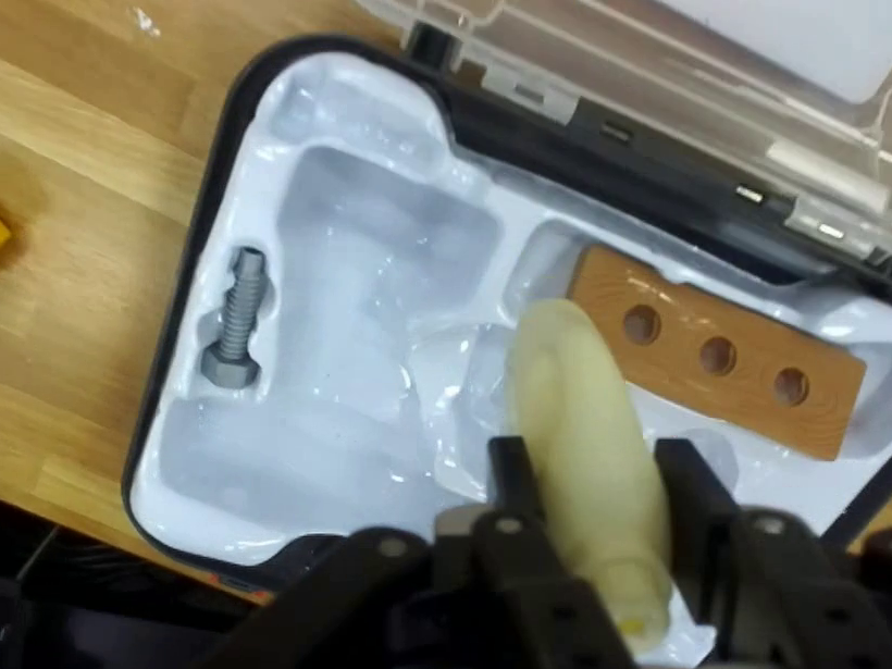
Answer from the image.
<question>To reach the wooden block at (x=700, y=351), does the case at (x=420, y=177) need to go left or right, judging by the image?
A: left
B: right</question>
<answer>B</answer>
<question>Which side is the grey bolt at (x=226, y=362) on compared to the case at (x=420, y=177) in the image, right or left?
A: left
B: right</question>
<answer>A</answer>
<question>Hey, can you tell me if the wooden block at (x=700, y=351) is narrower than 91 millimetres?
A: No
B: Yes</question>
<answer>B</answer>
